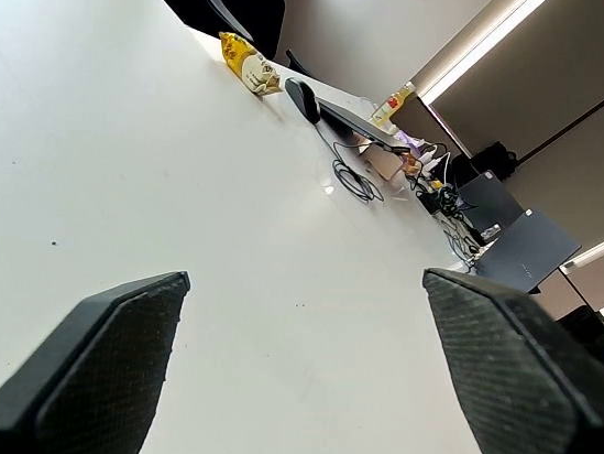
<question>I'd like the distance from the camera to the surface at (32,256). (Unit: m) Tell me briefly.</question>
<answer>0.147 m.</answer>
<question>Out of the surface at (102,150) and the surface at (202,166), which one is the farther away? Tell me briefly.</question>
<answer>I'd go with the surface at (202,166).</answer>
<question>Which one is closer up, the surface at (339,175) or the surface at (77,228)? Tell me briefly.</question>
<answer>The surface at (77,228) is the nearer one.</answer>
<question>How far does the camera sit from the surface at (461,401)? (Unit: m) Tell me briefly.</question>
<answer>Its depth is about 0.078 m.</answer>
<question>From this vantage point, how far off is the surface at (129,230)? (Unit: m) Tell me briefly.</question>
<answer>That's 0.193 m.</answer>
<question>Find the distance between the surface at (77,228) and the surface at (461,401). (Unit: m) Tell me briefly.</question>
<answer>It comes to 0.184 m.</answer>
